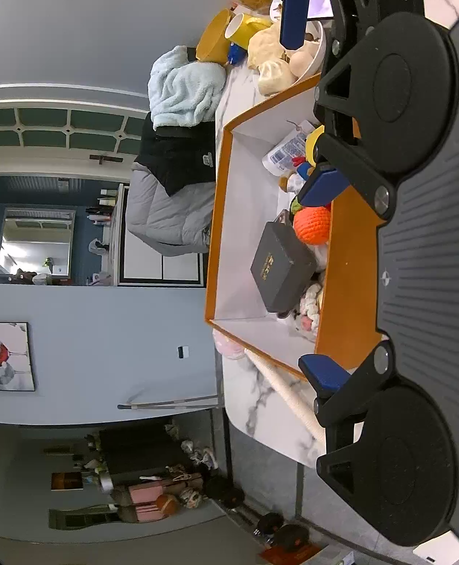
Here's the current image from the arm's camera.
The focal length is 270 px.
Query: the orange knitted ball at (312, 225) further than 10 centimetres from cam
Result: Yes.
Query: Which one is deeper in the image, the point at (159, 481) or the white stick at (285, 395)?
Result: point at (159, 481)
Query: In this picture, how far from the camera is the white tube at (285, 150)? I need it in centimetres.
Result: 32.9
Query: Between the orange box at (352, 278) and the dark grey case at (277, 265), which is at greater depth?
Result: dark grey case
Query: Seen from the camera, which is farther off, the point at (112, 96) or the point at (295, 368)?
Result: point at (112, 96)
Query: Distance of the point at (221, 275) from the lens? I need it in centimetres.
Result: 36.7
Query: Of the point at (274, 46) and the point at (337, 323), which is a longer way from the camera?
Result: point at (274, 46)
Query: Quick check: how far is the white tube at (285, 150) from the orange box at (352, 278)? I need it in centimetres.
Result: 21.4
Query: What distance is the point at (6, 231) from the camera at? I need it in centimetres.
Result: 175.1
